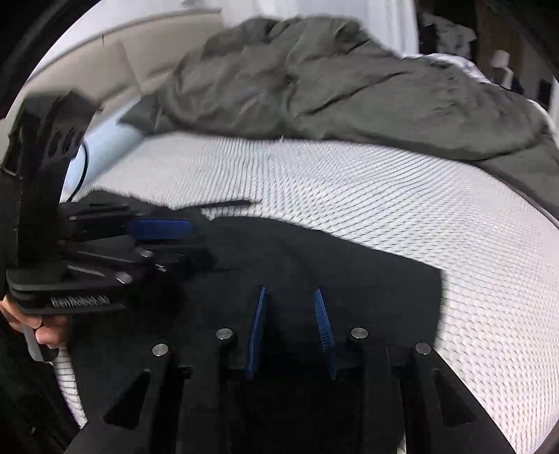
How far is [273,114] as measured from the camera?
0.36 meters

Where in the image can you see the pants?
(314, 265)

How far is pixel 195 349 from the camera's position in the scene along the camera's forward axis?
68mm

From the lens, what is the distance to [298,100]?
0.35 metres

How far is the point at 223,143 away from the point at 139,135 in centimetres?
43.8

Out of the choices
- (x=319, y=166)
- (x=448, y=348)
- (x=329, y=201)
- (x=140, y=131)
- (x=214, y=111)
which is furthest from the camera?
(x=140, y=131)

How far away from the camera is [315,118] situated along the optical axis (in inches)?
13.28

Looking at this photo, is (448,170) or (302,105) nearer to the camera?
(448,170)

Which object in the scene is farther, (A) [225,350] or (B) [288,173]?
(B) [288,173]

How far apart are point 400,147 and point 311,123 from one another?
0.16 meters

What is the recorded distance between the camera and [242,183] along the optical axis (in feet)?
0.97

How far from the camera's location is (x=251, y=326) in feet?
0.28

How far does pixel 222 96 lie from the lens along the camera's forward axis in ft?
1.31

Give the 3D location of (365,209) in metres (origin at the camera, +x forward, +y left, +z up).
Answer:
(0.225, -0.087, 0.033)

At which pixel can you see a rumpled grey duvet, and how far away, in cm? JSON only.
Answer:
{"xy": [349, 80], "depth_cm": 32.6}

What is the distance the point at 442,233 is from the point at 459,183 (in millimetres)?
131

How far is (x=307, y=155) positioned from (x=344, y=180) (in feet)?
0.29

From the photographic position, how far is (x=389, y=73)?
12.38 inches

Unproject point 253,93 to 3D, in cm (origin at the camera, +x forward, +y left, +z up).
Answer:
(38.1, 7.1, 31.1)
